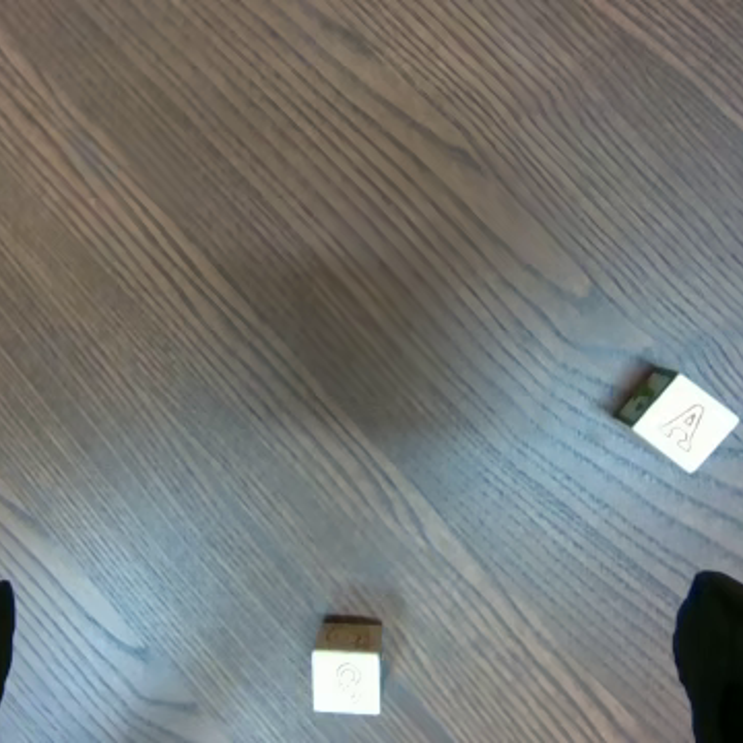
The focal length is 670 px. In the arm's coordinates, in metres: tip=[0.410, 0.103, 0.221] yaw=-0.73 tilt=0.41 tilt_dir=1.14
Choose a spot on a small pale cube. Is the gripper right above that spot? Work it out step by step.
Small pale cube: at (345, 657)
Where the gripper would land: (376, 414)
Gap right in the image ≈ -0.011 m
Gap up in the image ≈ -0.108 m
Image right, in the arm's axes = (cos(yaw), sin(yaw)) = (cos(-0.73), sin(-0.73)) = (0.745, -0.667)
Image up, in the arm's axes = (-sin(yaw), cos(yaw)) = (0.667, 0.745)
Move = gap right · image right + gap up · image up = -0.011 · (0.745, -0.667) + (-0.108) · (0.667, 0.745) = (-0.080, -0.073) m
Target = tip + move = (0.410, 0.103) + (-0.080, -0.073) = (0.330, 0.030) m
Distance to move = √((-0.080)² + (-0.073)²) = 0.108 m
Lined up (within 0.02 m)? 0.108 ≥ 0.02, so no
